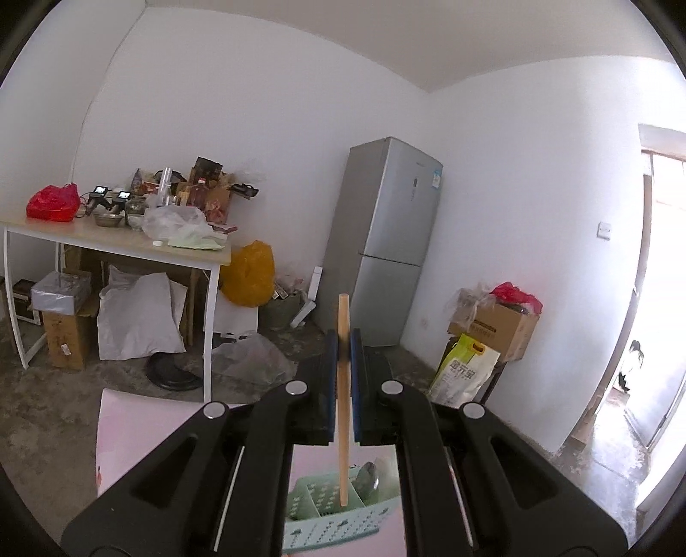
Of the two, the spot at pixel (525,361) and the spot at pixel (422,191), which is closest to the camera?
the spot at pixel (525,361)
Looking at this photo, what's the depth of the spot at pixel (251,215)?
6.5 feet
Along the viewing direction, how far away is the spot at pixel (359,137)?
7.3 feet
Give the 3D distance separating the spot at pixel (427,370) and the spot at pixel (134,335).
6.7 feet
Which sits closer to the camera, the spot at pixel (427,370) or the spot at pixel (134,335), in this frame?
the spot at pixel (134,335)
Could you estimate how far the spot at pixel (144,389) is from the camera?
2.9 feet
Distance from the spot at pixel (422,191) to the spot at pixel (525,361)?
4.8 feet
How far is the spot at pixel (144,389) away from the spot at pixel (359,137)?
8.2 feet
